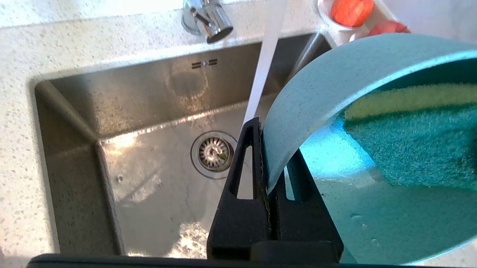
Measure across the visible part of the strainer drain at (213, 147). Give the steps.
Actual span ≈ 10.6 cm
Endpoints: (205, 175), (218, 131)
Span in the image = sqrt((218 - 205)^2 + (175 - 131)^2) = 46 px
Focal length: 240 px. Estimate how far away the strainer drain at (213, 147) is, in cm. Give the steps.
Distance from the camera = focal length * actual span / span in the image = 240 * 10.6 / 46 = 55.3 cm
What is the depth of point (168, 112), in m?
0.504
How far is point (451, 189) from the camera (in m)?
0.148
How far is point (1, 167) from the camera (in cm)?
26.7
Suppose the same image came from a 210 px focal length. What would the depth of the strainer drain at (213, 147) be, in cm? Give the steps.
Distance from the camera = focal length * actual span / span in the image = 210 * 10.6 / 46 = 48.4 cm
